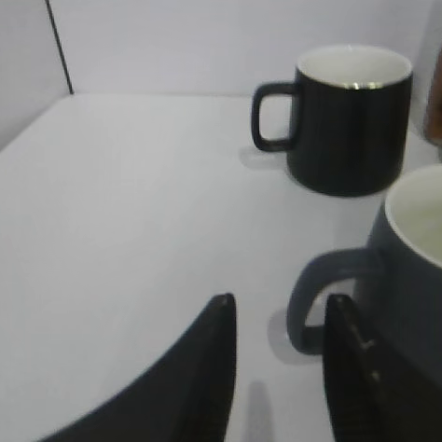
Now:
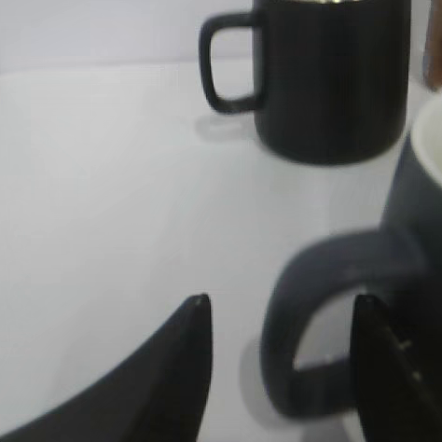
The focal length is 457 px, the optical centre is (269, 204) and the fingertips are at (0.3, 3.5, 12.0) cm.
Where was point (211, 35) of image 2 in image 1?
[262, 97]
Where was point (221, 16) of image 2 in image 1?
[271, 84]
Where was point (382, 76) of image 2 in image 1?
[384, 138]
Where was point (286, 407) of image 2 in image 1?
[301, 349]
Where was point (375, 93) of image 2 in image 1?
[378, 149]
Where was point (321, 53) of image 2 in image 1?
[341, 120]
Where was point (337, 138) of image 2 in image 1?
[348, 178]
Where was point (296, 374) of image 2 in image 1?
[307, 328]
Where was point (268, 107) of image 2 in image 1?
[298, 150]
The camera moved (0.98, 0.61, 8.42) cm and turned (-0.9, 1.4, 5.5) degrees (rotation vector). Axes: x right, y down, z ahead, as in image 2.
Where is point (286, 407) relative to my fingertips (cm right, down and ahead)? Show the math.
Same point in image 1: (301, 349)
Lens distortion: small
Corrected for the turn = (301, 349) rotated by (0.9, -1.4, -5.5) degrees = (303, 338)
Parallax in y = 338 - 407 = -69 px
Pixels from centre = 338 - 204 = 134 px
Depth = (focal length * move down - pixels from centre * move ahead) / parallax = (457 * 0.61 - 134 * 8.42) / (-69) = (278.77 - 1128.28) / (-69) = -849.51 / (-69) = 12.3 cm
Right of the camera = (x - centre x) * depth / focal length = (286 - 269) * 12.3 / 457 = 0.5 cm
Down from the camera = (y - centre y) * depth / focal length = (407 - 204) * 12.3 / 457 = 5.5 cm
Offset = (right, down, depth) - fingertips = (0.5, 5.5, 12.3) - (0.3, 3.5, 12.0) = (0.2, 2.0, 0.3) cm
Between the fingers? no
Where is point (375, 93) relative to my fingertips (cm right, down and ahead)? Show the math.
Same point in image 1: (378, 149)
Lens distortion: small
Corrected for the turn = (378, 149) rotated by (0.9, -1.4, -5.5) degrees = (360, 132)
Parallax in y = 132 - 93 = 39 px
Pixels from centre = 132 - 204 = -72 px
Depth = (focal length * move down - pixels from centre * move ahead) / parallax = (457 * 0.61 - (-72) * 8.42) / 39 = (278.77 - (-606.24)) / 39 = 885.01 / 39 = 22.7 cm
Right of the camera = (x - centre x) * depth / focal length = (375 - 269) * 22.7 / 457 = 5.3 cm
Down from the camera = (y - centre y) * depth / focal length = (93 - 204) * 22.7 / 457 = -5.5 cm
Offset = (right, down, depth) - fingertips = (5.3, -5.5, 22.7) - (0.3, 3.5, 12.0) = (5.0, -9.0, 10.7) cm
Between the fingers? no
